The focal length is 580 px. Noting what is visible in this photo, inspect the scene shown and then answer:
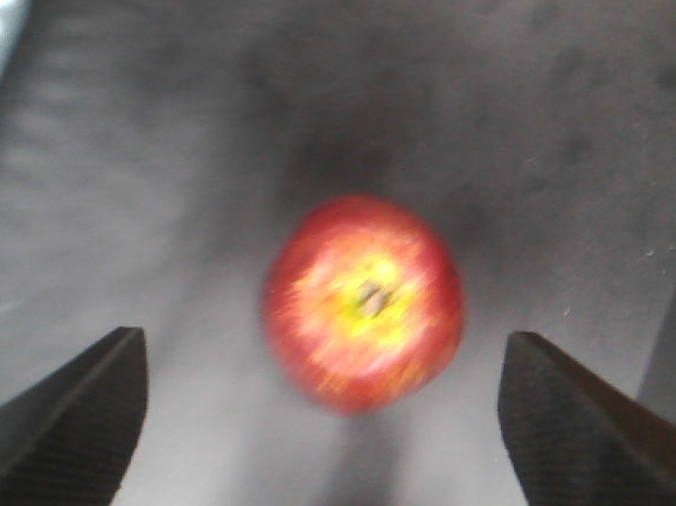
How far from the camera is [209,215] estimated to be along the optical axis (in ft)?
0.857

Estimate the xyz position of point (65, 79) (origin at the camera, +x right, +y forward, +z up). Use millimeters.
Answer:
(-126, 266, 81)

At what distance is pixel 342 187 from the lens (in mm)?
267

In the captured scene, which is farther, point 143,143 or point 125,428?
point 143,143

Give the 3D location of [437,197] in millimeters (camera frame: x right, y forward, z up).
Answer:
(46, 269, 26)

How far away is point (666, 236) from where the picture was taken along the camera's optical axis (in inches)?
10.74

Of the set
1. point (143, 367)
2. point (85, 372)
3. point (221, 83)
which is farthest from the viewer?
point (221, 83)

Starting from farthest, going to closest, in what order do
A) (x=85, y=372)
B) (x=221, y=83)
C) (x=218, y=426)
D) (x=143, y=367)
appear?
(x=221, y=83), (x=218, y=426), (x=143, y=367), (x=85, y=372)

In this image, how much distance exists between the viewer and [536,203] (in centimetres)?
27.2

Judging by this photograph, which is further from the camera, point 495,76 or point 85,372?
point 495,76

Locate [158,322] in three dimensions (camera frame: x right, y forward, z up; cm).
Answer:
(-7.8, 25.3, -3.0)

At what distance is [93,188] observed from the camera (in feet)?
0.851

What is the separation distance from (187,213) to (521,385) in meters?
0.185

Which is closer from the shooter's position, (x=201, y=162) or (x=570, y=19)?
(x=201, y=162)

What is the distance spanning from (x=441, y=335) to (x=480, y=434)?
8.8 centimetres

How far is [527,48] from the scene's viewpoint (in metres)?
0.283

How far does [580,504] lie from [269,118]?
21.6 cm

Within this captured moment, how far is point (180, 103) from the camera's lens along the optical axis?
269mm

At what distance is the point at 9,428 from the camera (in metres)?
0.079

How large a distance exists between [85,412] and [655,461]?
0.081 metres

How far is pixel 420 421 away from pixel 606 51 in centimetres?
19.9

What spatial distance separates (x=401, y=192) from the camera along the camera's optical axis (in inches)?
10.57

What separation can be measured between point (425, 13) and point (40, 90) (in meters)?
0.186
